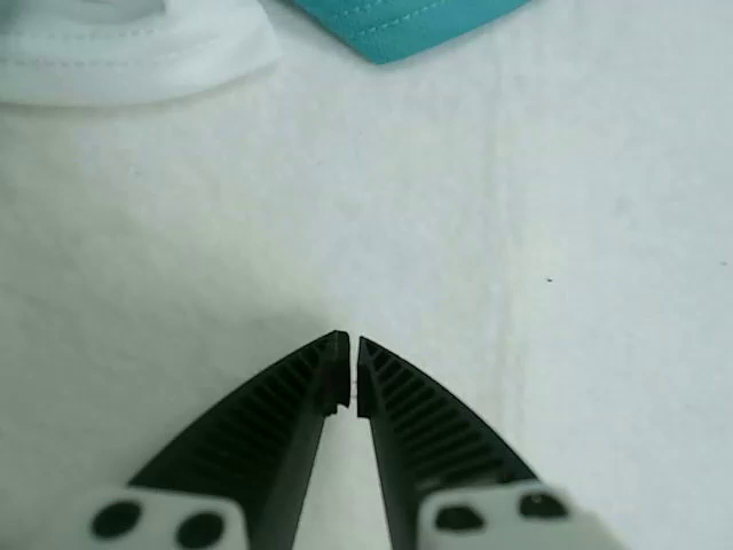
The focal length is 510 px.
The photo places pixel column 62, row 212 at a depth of 13 centimetres.
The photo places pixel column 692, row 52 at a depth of 16 centimetres.
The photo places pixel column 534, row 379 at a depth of 15 centimetres.
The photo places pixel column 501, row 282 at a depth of 14 centimetres.
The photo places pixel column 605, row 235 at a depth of 15 centimetres.
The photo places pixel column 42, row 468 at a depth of 12 centimetres.
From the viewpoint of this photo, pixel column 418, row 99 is 14 centimetres away.
